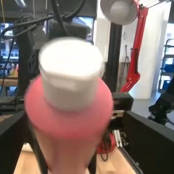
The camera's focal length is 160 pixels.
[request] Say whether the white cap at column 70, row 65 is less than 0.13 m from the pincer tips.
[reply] yes
